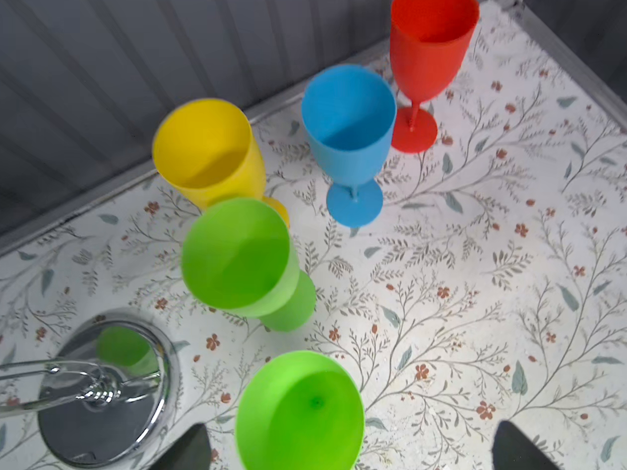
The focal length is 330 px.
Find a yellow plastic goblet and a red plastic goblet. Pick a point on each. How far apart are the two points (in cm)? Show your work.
Yellow plastic goblet: at (206, 153), depth ≈ 32.9 cm
Red plastic goblet: at (434, 12), depth ≈ 35.0 cm
Difference in the image plane ≈ 27.2 cm
Depth difference = 35.0 - 32.9 = 2.1 cm
Distance = √(difference in the image plane² + depth difference²) = √(27.2² + 2.1²) = 27.3 cm
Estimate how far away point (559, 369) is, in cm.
37.1
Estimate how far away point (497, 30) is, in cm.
52.3
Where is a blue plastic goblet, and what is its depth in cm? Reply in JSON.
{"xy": [347, 109], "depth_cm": 33.4}
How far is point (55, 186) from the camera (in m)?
0.453
